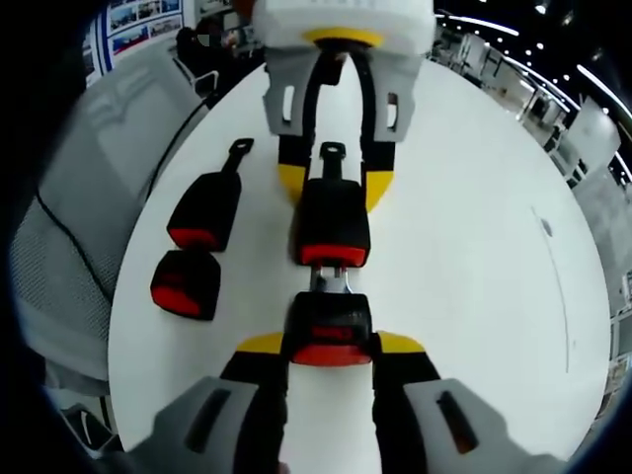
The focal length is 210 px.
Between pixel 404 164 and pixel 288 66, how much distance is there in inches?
7.06

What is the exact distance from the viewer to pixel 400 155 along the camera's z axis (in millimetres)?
233

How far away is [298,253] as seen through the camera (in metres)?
0.143

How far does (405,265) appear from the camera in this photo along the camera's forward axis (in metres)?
0.162

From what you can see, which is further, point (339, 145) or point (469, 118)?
point (469, 118)

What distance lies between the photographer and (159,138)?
0.210 metres

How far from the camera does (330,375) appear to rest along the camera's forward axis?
0.119m

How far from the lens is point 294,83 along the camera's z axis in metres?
0.099

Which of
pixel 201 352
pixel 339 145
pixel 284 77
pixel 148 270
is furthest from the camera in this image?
pixel 339 145

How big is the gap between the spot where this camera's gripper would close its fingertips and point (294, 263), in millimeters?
61

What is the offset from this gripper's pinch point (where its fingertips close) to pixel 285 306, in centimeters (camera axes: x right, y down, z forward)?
(-3.0, -1.5, 1.6)

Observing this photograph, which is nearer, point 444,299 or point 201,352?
point 201,352

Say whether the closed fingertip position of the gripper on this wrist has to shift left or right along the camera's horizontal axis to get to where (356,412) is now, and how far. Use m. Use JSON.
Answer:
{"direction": "right", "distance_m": 0.019}

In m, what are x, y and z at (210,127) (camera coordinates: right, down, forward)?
(-0.173, -0.175, 0.254)

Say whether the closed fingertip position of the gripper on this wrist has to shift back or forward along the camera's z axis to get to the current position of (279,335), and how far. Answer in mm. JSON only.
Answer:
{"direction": "back", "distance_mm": 26}

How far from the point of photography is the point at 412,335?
0.134 metres

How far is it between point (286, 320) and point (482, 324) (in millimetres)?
169

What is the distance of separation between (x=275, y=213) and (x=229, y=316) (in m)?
0.094

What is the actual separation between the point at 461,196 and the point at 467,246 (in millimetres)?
73

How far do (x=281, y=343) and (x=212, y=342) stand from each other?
73 mm

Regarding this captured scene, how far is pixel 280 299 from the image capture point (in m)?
0.144

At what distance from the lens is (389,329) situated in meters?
0.136

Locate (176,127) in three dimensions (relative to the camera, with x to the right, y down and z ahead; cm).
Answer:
(-23.6, -18.2, 23.7)

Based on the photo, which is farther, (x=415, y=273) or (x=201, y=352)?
(x=415, y=273)

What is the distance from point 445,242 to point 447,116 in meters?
0.355

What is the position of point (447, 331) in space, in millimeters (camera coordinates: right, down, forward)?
(100, 72, 135)

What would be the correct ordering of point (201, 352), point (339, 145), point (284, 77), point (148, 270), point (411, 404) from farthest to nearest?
point (339, 145), point (148, 270), point (201, 352), point (284, 77), point (411, 404)
